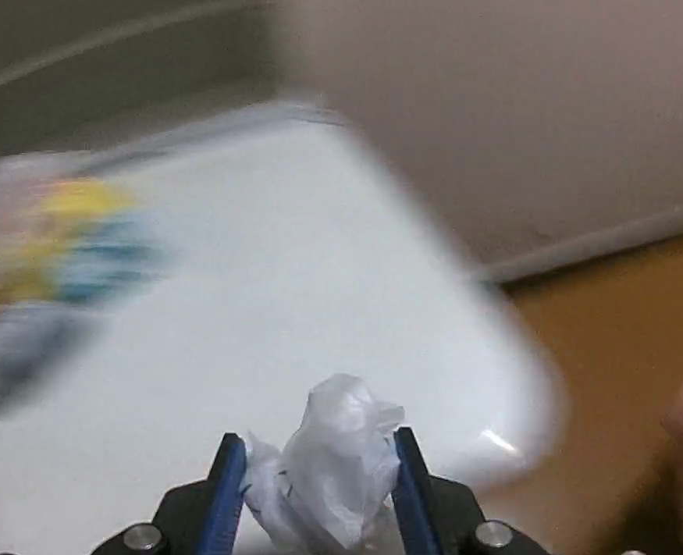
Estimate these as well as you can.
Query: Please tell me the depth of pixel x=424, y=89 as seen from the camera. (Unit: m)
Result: 0.742 m.
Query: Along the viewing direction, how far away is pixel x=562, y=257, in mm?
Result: 1117 mm.
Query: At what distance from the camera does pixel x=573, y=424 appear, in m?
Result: 0.879 m.
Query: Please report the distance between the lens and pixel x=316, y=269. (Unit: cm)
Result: 29.0 cm.
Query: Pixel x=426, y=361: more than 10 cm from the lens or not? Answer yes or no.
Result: Yes.
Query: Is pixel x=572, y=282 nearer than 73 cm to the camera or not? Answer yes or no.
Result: No.
